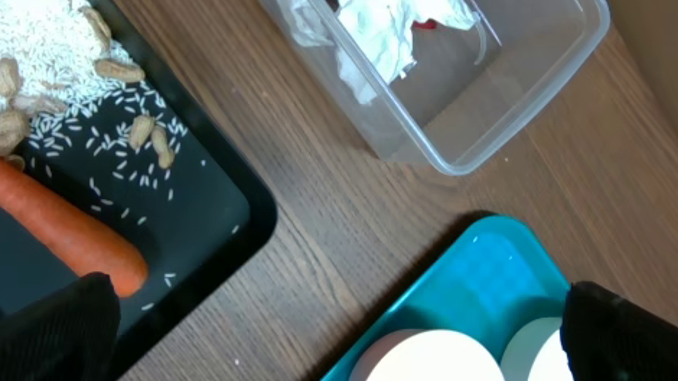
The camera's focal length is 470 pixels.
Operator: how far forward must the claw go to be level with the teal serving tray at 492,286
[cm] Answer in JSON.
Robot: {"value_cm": 22.7}
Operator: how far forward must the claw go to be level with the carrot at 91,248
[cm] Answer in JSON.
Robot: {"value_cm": 13.8}
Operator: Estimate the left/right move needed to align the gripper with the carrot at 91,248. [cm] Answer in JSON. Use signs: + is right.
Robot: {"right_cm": -14.2}
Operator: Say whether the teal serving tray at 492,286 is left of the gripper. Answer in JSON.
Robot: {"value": false}
